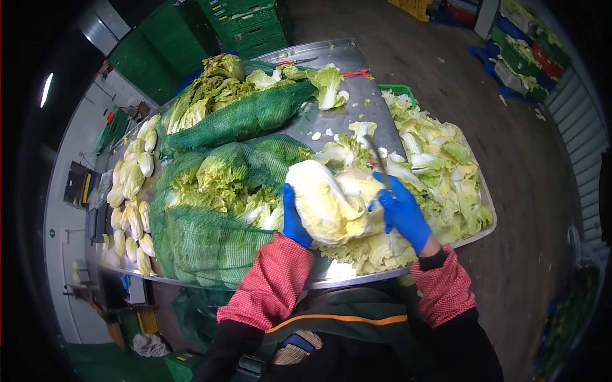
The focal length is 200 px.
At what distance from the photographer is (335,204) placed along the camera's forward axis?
328 millimetres

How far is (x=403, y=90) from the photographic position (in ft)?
3.865

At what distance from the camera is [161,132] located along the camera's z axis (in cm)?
61.8

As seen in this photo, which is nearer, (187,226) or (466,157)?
(187,226)

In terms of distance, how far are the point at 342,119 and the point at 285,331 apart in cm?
65.4

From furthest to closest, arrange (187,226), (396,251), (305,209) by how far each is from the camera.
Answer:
(396,251) → (187,226) → (305,209)

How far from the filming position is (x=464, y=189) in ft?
2.166

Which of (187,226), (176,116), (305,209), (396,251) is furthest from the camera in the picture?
(176,116)

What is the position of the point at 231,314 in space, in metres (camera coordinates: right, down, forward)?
(-0.162, 0.217, 0.289)

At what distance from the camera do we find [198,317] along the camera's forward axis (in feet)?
3.575

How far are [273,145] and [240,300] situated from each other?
16.02 inches

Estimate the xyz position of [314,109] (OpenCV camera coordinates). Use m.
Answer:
(-0.016, -0.347, 0.705)

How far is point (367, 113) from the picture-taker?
64.8 centimetres

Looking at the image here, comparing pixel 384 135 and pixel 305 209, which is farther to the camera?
pixel 384 135

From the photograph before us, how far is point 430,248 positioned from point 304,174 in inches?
9.96

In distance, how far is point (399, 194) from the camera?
31.5 cm

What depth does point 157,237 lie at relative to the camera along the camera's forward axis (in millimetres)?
498

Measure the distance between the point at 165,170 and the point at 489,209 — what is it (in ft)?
4.412

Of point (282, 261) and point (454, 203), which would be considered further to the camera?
point (454, 203)

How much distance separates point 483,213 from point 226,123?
1098mm

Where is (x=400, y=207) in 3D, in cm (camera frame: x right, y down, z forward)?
(13.3, 1.5, 29.8)

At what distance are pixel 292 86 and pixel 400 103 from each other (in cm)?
82.1

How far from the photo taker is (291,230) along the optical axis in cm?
35.9
